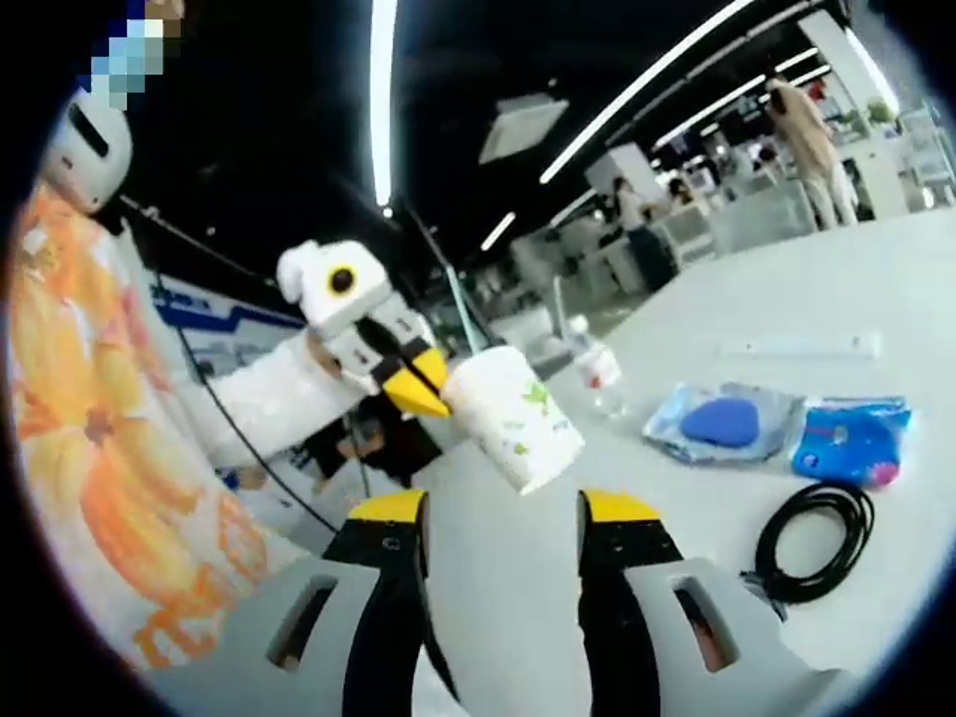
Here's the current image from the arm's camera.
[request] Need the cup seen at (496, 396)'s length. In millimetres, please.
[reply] 89 millimetres
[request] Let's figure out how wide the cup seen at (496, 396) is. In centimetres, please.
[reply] 5.4 centimetres
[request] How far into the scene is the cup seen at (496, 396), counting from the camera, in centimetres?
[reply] 18.8 centimetres
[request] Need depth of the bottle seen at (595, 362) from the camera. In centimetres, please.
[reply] 46.2 centimetres
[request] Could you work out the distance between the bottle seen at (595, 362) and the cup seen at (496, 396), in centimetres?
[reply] 31.2 centimetres
